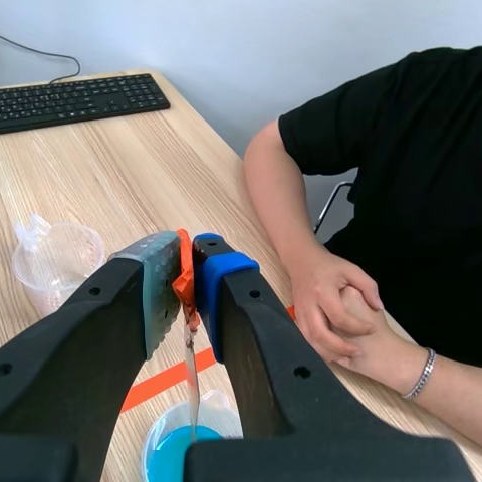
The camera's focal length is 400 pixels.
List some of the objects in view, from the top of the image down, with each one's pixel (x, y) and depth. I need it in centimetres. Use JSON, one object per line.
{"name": "clear plastic cup", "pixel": [51, 261], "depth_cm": 46.7}
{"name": "silver bracelet", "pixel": [427, 371], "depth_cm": 43.0}
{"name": "cup of blue liquid", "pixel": [166, 443], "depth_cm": 36.2}

